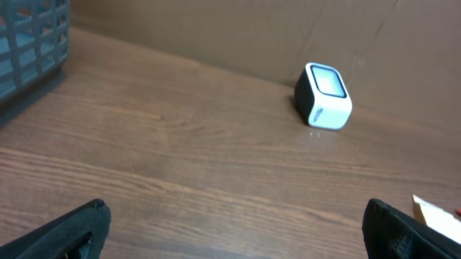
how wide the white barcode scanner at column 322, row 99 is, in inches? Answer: around 4.5in
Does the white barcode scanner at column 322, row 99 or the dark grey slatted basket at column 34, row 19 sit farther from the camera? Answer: the white barcode scanner
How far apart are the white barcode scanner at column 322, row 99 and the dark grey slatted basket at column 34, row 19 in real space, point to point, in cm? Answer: around 44.1cm
